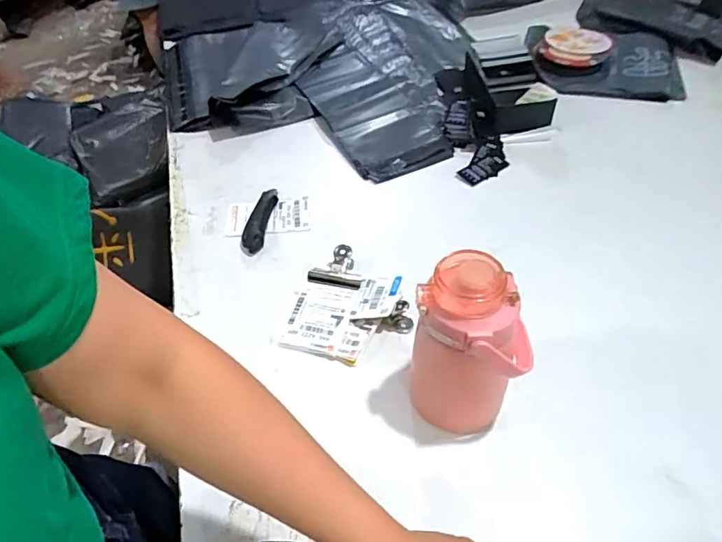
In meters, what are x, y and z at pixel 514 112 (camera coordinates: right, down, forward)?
(0.267, -0.276, 0.934)

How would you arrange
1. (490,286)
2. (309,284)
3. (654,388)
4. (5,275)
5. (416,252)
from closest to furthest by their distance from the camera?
(5,275)
(490,286)
(654,388)
(309,284)
(416,252)

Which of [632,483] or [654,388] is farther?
[654,388]

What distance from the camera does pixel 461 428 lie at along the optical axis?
0.57 metres

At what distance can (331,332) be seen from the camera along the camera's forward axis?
64.6 centimetres

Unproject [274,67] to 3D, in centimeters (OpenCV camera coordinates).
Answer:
(-17.6, -41.2, 105.6)

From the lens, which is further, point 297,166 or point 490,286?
point 297,166

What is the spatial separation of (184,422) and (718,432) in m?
0.54

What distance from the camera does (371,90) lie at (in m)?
1.03

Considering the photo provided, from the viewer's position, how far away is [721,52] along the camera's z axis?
1.10 m

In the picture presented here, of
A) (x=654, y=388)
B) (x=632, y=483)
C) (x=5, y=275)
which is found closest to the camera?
(x=5, y=275)

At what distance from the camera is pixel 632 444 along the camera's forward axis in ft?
1.82

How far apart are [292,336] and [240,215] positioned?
258 millimetres

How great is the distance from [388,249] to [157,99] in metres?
1.14

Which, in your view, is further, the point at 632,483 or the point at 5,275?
the point at 632,483

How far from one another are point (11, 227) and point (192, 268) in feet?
1.81

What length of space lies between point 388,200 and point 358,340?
319 mm

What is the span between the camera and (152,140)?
64.98 inches

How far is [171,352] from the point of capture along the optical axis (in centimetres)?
31.5

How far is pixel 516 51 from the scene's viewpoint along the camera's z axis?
102.0 centimetres

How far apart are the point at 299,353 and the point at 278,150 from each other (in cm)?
44.7

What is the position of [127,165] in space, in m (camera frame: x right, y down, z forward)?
(-0.776, -0.349, 1.701)

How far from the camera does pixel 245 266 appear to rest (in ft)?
2.49
